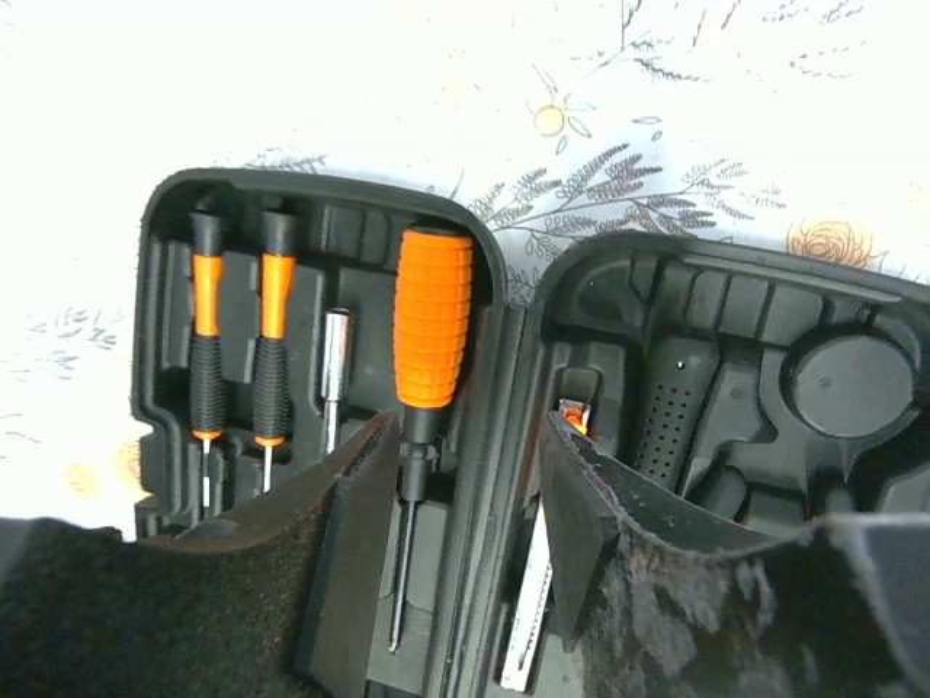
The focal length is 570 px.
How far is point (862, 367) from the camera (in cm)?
17.9
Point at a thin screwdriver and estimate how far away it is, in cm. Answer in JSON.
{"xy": [208, 388], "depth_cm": 23.1}
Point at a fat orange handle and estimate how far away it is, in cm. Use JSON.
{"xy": [433, 269], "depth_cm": 18.7}
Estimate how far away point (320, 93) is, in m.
0.22
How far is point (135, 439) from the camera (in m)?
0.28
